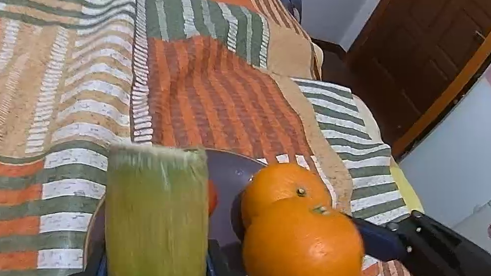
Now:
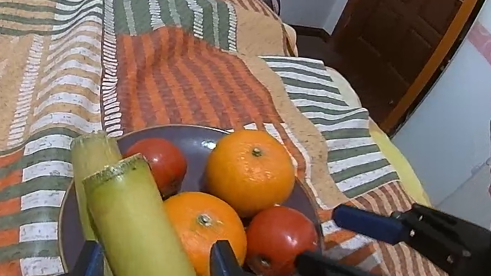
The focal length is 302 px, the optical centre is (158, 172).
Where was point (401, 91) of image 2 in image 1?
[411, 117]
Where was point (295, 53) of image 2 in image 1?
[320, 75]
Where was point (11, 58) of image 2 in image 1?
[33, 51]
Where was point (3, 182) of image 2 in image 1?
[20, 195]
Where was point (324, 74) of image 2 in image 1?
[351, 104]
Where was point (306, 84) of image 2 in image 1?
[335, 113]
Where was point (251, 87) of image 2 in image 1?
[284, 113]
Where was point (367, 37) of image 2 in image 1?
[382, 60]
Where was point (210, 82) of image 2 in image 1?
[244, 103]
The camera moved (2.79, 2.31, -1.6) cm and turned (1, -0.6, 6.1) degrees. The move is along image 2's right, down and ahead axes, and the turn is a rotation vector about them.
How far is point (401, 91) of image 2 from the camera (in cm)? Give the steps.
Match in image 1: (411, 117)
Lens distortion: too large to triangulate
Depth ≈ 139.3 cm
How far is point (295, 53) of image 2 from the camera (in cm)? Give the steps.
Match in image 1: (320, 75)
Lens distortion: too large to triangulate
Depth ≈ 52.8 cm
